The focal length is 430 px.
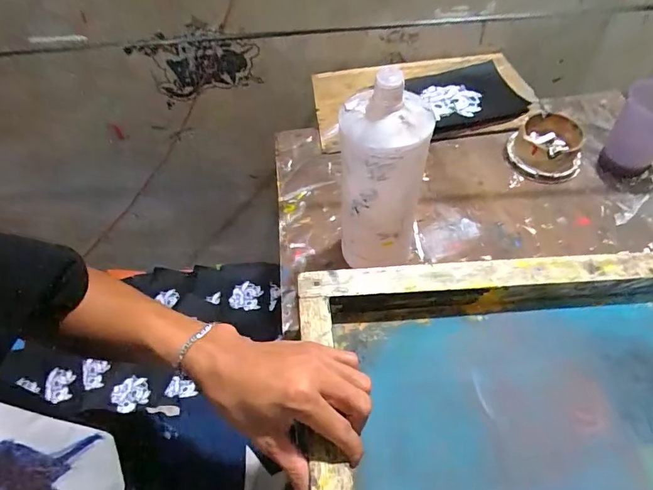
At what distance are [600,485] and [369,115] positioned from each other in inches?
14.37

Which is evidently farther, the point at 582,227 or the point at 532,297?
the point at 582,227

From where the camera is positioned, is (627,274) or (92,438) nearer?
(92,438)

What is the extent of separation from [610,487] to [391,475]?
18.3 centimetres

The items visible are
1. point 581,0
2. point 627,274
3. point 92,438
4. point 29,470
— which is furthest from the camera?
point 581,0

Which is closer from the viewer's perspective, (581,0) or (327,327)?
(327,327)

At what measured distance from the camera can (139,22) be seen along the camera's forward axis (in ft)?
2.402

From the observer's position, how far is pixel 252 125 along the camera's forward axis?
3.024 feet

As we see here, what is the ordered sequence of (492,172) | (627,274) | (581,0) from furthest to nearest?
1. (581,0)
2. (492,172)
3. (627,274)

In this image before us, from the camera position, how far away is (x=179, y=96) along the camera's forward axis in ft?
2.736

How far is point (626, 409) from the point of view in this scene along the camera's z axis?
388 mm

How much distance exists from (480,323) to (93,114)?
2.833 feet

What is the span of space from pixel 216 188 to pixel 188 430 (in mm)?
711

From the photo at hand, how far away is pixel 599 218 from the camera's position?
548mm

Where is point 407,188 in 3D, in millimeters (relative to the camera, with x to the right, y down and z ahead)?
(76, -52, 398)

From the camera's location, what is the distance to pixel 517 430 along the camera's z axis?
0.377 m

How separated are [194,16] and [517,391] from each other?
68.9 centimetres

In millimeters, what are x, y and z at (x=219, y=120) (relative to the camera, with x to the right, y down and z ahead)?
(-222, -259, 887)

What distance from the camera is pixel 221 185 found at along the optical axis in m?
1.079

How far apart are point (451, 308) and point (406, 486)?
0.172 m

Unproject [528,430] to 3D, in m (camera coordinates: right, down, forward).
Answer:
(0.178, 0.164, 0.377)

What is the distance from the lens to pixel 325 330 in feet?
1.242

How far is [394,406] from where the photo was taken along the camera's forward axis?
383mm
